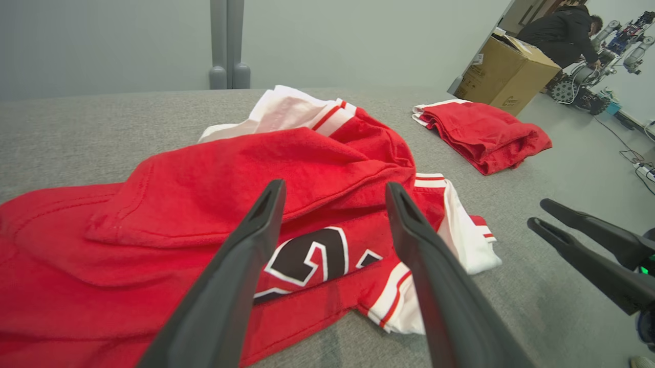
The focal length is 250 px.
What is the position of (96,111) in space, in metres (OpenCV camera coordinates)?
(-0.223, -0.062, 0.231)

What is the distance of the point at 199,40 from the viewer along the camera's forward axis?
0.51m

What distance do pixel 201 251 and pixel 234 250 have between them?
91mm

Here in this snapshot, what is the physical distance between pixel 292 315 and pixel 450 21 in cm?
100.7

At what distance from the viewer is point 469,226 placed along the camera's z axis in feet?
0.73

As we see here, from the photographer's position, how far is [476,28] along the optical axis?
3.007ft

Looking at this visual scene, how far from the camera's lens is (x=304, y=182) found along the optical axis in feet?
0.51

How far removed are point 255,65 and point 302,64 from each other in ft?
0.42

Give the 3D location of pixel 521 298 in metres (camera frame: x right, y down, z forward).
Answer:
(0.183, 0.117, 0.228)

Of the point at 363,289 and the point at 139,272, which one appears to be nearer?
the point at 139,272

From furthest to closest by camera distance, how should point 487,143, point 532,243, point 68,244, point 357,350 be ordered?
point 487,143, point 532,243, point 357,350, point 68,244

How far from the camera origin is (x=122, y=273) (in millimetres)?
125

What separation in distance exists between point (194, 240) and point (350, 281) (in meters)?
0.10

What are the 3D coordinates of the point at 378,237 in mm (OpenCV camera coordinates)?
(34, 42, 167)

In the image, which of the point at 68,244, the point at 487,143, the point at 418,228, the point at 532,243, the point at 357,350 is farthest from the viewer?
the point at 487,143

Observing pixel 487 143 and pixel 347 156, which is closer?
pixel 347 156

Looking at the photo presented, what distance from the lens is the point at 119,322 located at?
0.12 m

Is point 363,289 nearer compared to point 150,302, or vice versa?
point 150,302

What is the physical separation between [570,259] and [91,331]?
28.7 cm

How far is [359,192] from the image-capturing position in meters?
0.16

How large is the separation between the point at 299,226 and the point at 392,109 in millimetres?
308

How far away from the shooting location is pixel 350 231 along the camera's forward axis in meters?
0.16

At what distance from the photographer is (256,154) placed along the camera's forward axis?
15.5cm
